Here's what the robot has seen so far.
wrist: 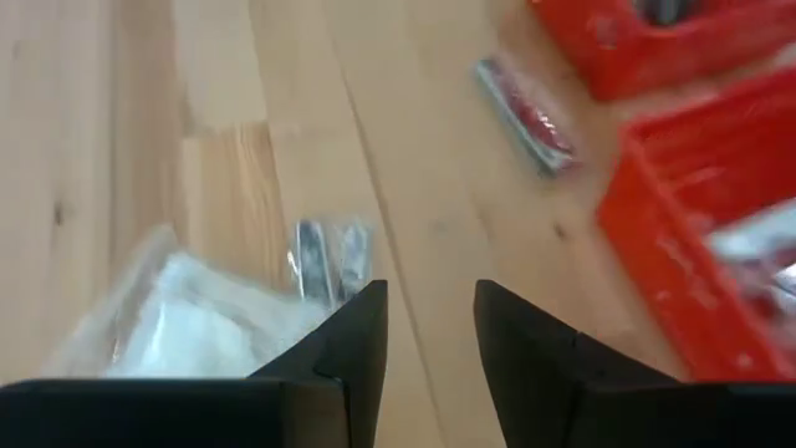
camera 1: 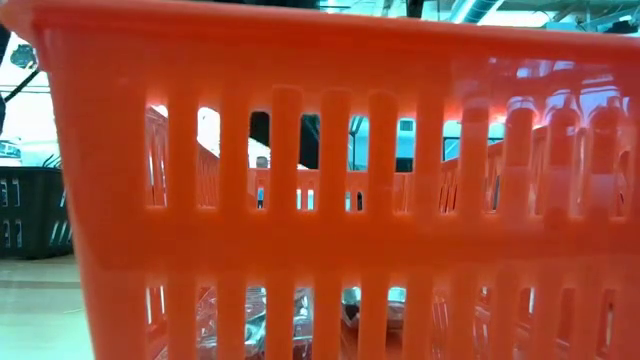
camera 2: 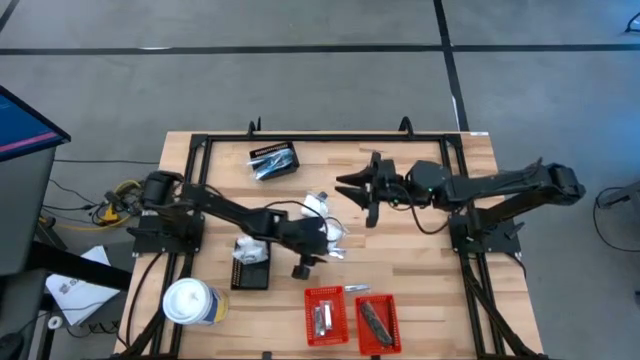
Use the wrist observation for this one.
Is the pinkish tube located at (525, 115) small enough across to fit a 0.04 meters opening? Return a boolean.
true
